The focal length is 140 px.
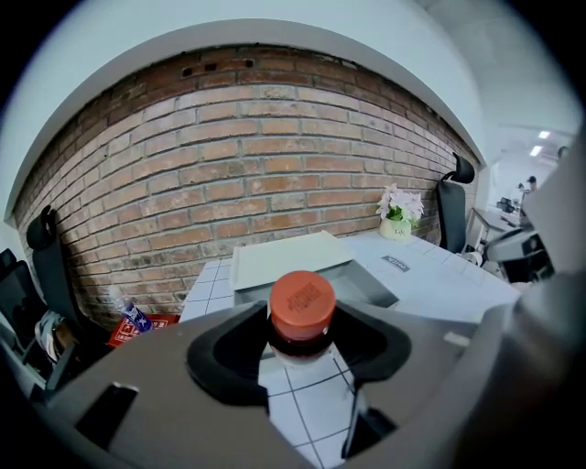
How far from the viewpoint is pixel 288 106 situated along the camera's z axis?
1.086 feet

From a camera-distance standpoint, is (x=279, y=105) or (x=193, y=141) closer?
(x=193, y=141)

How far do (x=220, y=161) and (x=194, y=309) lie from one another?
0.379 m

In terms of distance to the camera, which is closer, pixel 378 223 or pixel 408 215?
pixel 408 215

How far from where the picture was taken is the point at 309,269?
24.1cm

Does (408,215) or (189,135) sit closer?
(189,135)

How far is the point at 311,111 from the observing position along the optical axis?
352 millimetres

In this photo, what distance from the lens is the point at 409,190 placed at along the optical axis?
57.4 centimetres

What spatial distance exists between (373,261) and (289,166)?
37.4 centimetres

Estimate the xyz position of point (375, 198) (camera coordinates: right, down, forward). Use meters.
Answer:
(0.341, -0.148, 0.524)

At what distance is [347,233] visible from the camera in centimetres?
53.9

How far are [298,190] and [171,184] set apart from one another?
390 mm

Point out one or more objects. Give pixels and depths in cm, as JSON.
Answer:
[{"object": "box", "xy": [371, 292], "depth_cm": 22.6}, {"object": "small bottle", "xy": [301, 308], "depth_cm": 5.9}]

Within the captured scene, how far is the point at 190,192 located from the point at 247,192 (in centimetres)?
17.0

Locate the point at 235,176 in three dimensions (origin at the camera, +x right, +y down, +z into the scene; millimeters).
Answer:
(-169, -165, 363)

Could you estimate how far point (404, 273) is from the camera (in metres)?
0.295

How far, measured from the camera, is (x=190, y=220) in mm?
363

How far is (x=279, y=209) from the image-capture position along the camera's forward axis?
432 millimetres
